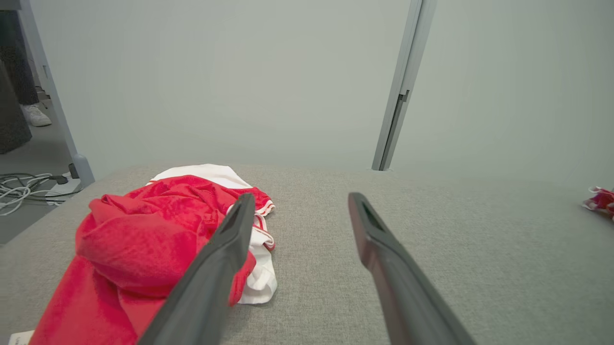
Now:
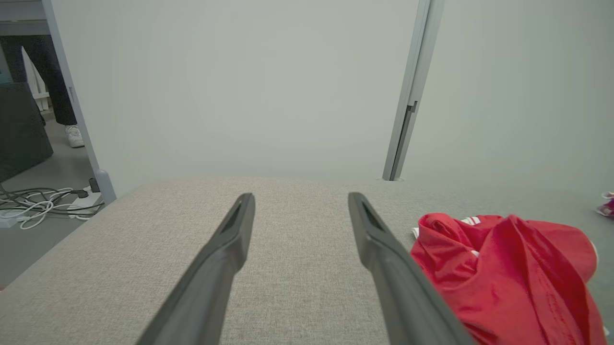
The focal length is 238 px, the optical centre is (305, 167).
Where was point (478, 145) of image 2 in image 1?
[467, 138]
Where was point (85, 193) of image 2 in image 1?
[64, 179]
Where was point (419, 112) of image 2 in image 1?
[411, 102]
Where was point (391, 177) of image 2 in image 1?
[381, 166]
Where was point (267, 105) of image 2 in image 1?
[255, 90]
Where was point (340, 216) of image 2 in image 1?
[325, 205]
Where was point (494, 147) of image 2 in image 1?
[483, 140]
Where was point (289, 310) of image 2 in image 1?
[266, 303]
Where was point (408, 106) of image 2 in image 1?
[400, 95]
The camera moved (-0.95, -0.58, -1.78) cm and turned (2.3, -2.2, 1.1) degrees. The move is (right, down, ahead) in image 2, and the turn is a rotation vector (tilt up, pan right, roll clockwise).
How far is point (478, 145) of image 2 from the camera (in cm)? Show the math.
In image 1: (467, 138)
Lens distortion: small
With the camera's turn undone = (467, 138) rotated by (-2.3, 2.2, -1.1) degrees = (479, 144)
Shift in x = 479 - 478 = 1 px, too small to triangulate
Depth by eye ≈ 76.5 cm
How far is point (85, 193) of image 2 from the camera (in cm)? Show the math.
In image 1: (64, 179)
Lens distortion: too large to triangulate
Depth by eye ≈ 103.1 cm
